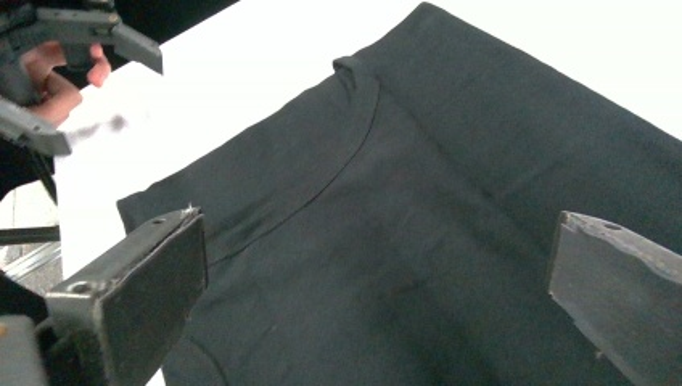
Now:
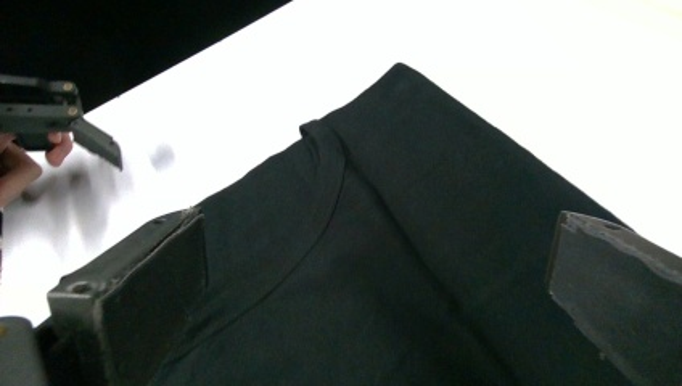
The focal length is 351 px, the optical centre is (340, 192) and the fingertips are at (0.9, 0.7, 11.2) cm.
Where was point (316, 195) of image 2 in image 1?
[352, 117]
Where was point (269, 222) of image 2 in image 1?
[308, 143]
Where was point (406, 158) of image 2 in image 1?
[435, 81]
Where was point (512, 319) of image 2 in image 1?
[540, 202]
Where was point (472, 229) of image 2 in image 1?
[500, 134]
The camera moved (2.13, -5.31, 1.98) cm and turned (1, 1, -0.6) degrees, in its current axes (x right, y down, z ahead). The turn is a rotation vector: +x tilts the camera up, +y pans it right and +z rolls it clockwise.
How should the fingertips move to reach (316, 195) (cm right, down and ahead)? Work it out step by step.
Match in image 1: (352, 117)
Lens distortion: small
Without the rotation = (352, 117) rotated by (-1, -1, 0.6) degrees = (347, 124)
Disparity in y = 124 - 195 = -71 px
Pixels from centre = 124 - 192 = -68 px
Depth = (focal length × move down - pixels from centre × move ahead) / disparity = (351 × (-5.31) - (-68) × 1.98) / (-71) = (-1863.81 - (-134.64)) / (-71) = -1729.17 / (-71) = 24.4 cm
Right of the camera = (x - centre x) × depth / focal length = (316 - 340) × 24.4 / 351 = -1.7 cm
Down from the camera = (y - centre y) × depth / focal length = (195 - 192) × 24.4 / 351 = 0.2 cm
From the fingertips = (right, down, depth) - fingertips = (-1.7, 0.2, 24.4) - (0.9, 0.7, 11.2) = (-2.6, -0.5, 13.2) cm
Would closing now pinch that exact spot? no
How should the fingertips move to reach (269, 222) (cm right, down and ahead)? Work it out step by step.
Match in image 1: (308, 143)
Lens distortion: small
Without the rotation = (308, 143) rotated by (-1, -1, 0.6) degrees = (302, 149)
Disparity in y = 149 - 222 = -73 px
Pixels from centre = 149 - 192 = -43 px
Depth = (focal length × move down - pixels from centre × move ahead) / disparity = (351 × (-5.31) - (-43) × 1.98) / (-73) = (-1863.81 - (-85.14)) / (-73) = -1778.67 / (-73) = 24.4 cm
Right of the camera = (x - centre x) × depth / focal length = (269 - 340) × 24.4 / 351 = -4.9 cm
Down from the camera = (y - centre y) × depth / focal length = (222 - 192) × 24.4 / 351 = 2.1 cm
From the fingertips = (right, down, depth) - fingertips = (-4.9, 2.1, 24.4) - (0.9, 0.7, 11.2) = (-5.8, 1.4, 13.2) cm
Would closing now pinch that exact spot? no
